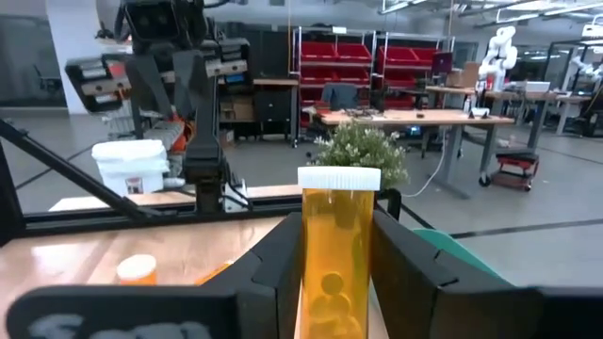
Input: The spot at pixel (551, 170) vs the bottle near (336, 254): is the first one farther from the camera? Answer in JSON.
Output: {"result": true}
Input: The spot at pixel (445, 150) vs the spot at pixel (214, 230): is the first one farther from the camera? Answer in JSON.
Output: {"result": true}
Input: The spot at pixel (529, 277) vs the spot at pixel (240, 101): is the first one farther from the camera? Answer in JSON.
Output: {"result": false}
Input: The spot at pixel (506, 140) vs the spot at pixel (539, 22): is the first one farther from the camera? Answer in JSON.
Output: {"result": false}
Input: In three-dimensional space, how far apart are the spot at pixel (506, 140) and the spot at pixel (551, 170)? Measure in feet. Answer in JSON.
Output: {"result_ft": 3.3}
